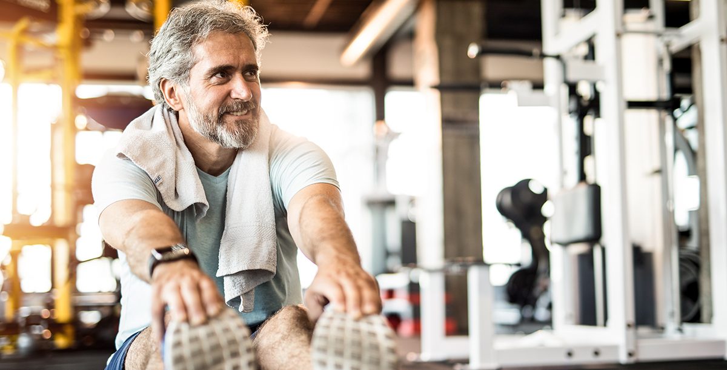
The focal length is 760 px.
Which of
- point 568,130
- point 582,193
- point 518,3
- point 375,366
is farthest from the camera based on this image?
point 518,3

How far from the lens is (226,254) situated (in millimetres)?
1425

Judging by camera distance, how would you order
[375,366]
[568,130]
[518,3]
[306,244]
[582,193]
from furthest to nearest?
[518,3], [568,130], [582,193], [306,244], [375,366]

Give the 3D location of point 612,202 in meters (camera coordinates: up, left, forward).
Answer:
(-0.08, -1.15, 3.50)

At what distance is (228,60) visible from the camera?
144 centimetres

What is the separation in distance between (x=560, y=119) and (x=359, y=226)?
5.88m

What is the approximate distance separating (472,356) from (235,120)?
2.33m

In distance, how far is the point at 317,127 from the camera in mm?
9594

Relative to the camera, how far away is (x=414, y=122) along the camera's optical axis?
388 inches

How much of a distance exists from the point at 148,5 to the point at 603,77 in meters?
2.50

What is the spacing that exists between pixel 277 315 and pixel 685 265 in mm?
3445

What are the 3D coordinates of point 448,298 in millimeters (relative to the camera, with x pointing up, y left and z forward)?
(-1012, -762, 6777)

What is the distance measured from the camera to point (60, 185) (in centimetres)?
443

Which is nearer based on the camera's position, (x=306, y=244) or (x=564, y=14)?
(x=306, y=244)

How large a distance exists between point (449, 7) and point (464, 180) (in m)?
1.62

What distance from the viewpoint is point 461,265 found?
142 inches

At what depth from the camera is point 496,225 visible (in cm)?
984

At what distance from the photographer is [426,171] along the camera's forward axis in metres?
7.04

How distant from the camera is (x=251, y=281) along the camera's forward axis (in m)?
1.43

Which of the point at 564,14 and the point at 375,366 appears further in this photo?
the point at 564,14

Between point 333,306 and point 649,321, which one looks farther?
point 649,321

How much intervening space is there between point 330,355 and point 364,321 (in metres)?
0.08

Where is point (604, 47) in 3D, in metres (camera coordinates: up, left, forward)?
(0.66, -1.16, 3.63)
